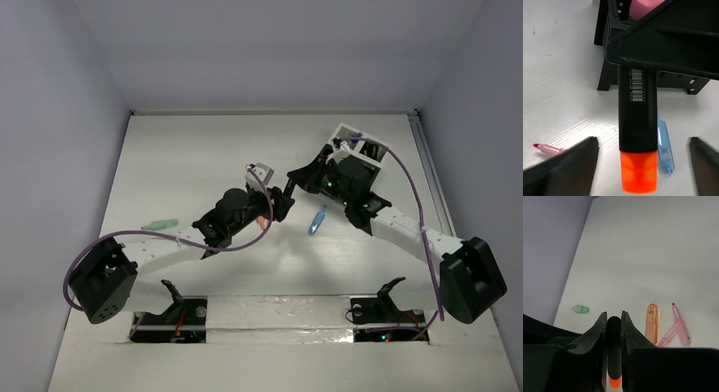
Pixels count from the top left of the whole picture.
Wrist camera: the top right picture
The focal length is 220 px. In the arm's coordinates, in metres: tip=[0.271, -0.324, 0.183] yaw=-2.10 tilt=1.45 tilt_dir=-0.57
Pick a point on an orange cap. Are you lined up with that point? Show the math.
Orange cap: pixel (639, 172)
Where the gripper would land, going straight down: (642, 140)
Offset right in the picture ~ 0.002 m
Offset up in the picture ~ -0.017 m
Picture right, in the arm's axes = (cos(yaw), sin(yaw)) = (cos(-2.10), sin(-2.10)) = (-0.505, -0.863)
Picture up, in the arm's axes = (-sin(yaw), cos(yaw)) = (0.863, -0.505)
Move = offset right * picture right + offset up * picture up = 0.002 * (-0.505, -0.863) + (-0.017) * (0.863, -0.505) = (-0.016, 0.007) m
New position = tip + move = (0.271, -0.324) + (-0.016, 0.007) = (0.255, -0.317) m
Distance to move = sqrt((-0.016)**2 + 0.007**2) = 0.017 m
Lined up (within 0.02 m)? 0.017 < 0.02, so yes
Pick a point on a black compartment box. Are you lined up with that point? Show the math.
Black compartment box: pixel (606, 73)
Where the gripper would land, going straight down: (642, 140)
Offset right in the picture ~ -0.022 m
Offset up in the picture ~ 0.156 m
Picture right, in the arm's axes = (cos(yaw), sin(yaw)) = (cos(-2.10), sin(-2.10)) = (-0.505, -0.863)
Picture up, in the arm's axes = (-sin(yaw), cos(yaw)) = (0.863, -0.505)
Move = offset right * picture right + offset up * picture up = -0.022 * (-0.505, -0.863) + 0.156 * (0.863, -0.505) = (0.146, -0.060) m
New position = tip + move = (0.271, -0.324) + (0.146, -0.060) = (0.417, -0.384) m
Distance to move = sqrt(0.146**2 + (-0.060)**2) = 0.158 m
Lined up (within 0.02 m)? 0.158 >= 0.02, so no
